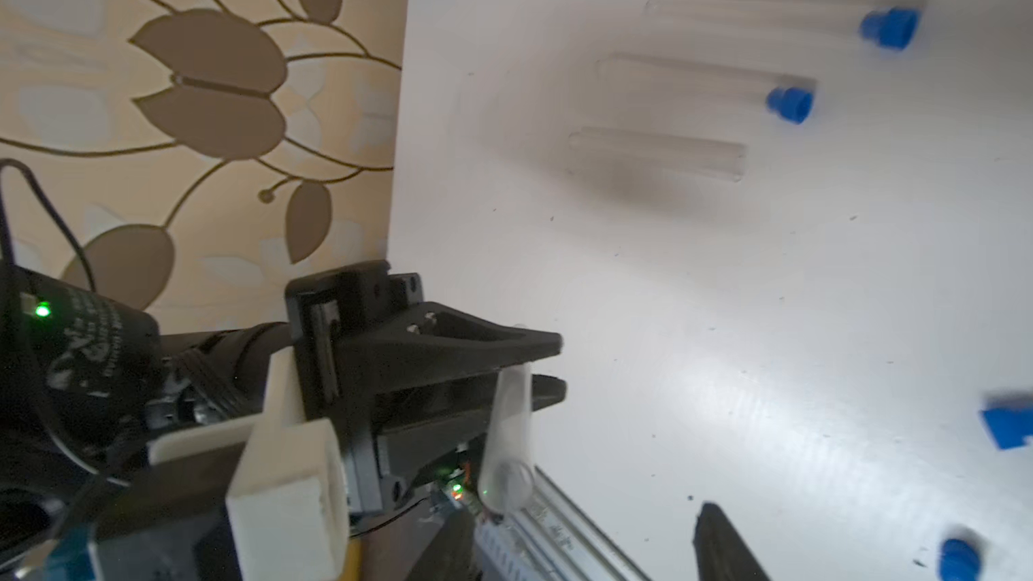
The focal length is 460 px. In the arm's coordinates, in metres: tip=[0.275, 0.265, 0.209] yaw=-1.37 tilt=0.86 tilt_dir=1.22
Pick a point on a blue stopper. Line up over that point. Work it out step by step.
Blue stopper: pixel (888, 26)
Where the gripper would land: (849, 364)
Error right in the image: about 0.013 m
Error up in the image: about 0.153 m
Image right, in the arm's axes = (cos(yaw), sin(yaw)) = (cos(-1.37), sin(-1.37)) = (0.199, -0.980)
Image up, in the arm's axes = (-sin(yaw), cos(yaw)) = (0.980, 0.199)
Move = error right * image right + error up * image up = 0.013 * (0.199, -0.980) + 0.153 * (0.980, 0.199) = (0.153, 0.018) m
New position = tip + move = (0.275, 0.265) + (0.153, 0.018) = (0.428, 0.283) m
Length of the move = sqrt(0.153^2 + 0.018^2) = 0.154 m
Lined up before moving (within 0.02 m)? 0.154 >= 0.02, so no
